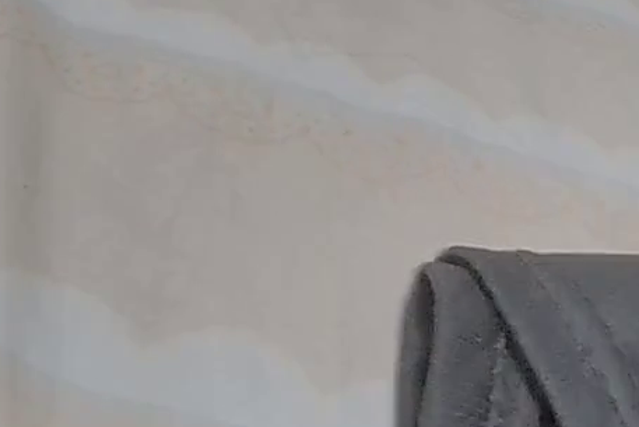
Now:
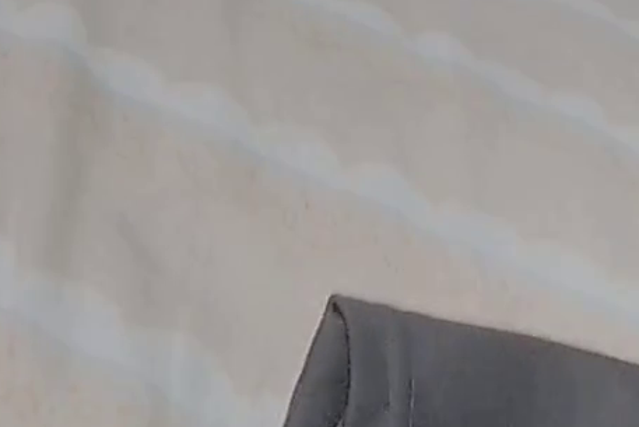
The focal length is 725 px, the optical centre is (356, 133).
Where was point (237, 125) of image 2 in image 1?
[236, 48]
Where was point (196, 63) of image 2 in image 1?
out of view
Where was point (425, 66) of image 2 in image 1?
out of view
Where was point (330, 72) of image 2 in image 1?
out of view
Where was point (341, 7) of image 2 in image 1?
out of view
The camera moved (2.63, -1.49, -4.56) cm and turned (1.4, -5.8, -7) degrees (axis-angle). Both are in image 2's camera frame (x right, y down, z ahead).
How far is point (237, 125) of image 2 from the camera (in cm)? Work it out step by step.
In image 1: (236, 48)
Lens distortion: small
Without the rotation = (236, 48) rotated by (-1.4, 5.8, 7) degrees = (320, 57)
Parallax in x = 320 − 237 = 83 px
Pixels from centre = 320 − 356 = -36 px
Depth = (focal length × move right − pixels from centre × move ahead) ÷ parallax = (725 × 2.63 − (-36) × (-4.56)) ÷ 83 = (1906.75 − 164.16) ÷ 83 = 1742.59 ÷ 83 = 21.0 cm
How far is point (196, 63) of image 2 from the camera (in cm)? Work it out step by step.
In image 1: out of view, so can't triangulate
Estimated depth ≈ 22.1 cm
